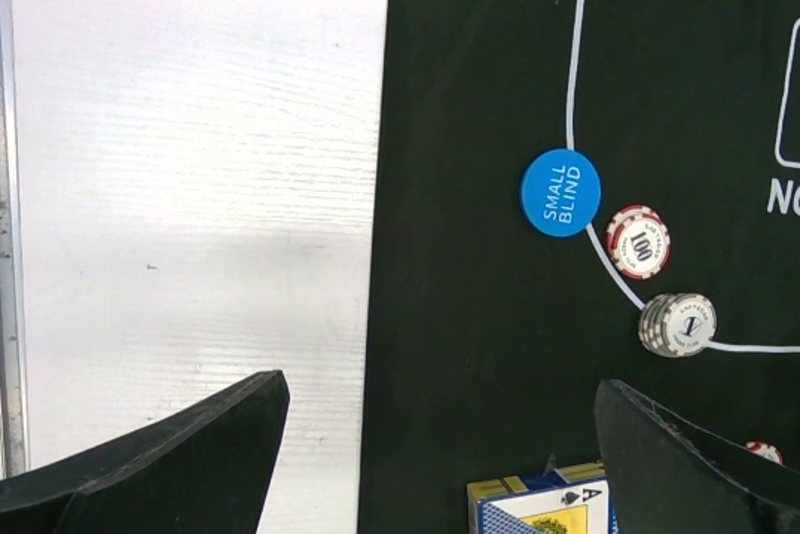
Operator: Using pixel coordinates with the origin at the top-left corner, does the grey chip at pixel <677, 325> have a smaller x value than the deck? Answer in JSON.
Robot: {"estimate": "no"}
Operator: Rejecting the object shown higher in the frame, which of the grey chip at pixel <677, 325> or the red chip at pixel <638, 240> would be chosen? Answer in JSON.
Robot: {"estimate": "the grey chip"}
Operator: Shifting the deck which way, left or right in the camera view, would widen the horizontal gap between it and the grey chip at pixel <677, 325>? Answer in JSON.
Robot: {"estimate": "left"}
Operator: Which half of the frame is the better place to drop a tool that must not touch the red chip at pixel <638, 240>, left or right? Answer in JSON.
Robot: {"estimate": "left"}
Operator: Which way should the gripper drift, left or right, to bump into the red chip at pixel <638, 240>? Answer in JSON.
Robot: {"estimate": "right"}
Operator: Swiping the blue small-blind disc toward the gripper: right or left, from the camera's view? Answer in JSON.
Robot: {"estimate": "left"}
